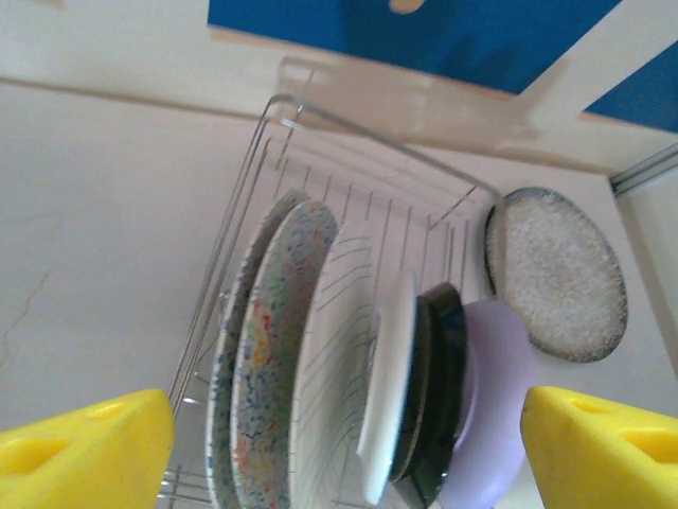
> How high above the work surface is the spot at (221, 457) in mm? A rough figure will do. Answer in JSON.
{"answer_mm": 202}
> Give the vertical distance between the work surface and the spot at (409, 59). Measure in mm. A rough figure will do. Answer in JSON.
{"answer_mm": 140}
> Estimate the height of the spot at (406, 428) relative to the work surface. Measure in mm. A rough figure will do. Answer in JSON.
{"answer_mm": 167}
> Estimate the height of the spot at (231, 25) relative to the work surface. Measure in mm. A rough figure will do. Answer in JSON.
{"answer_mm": 132}
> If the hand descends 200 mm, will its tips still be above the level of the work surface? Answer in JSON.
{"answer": true}
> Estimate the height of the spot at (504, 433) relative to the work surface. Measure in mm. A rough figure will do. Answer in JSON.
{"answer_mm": 193}
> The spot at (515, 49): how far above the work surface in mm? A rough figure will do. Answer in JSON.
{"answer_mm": 191}
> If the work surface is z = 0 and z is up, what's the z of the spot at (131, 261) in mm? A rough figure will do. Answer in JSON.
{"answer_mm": 0}
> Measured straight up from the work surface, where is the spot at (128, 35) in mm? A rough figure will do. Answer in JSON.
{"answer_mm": 91}
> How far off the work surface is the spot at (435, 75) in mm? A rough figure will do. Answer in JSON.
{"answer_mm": 126}
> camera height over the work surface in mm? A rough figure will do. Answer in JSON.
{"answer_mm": 465}
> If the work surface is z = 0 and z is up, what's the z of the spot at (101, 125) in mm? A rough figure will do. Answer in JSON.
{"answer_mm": 0}
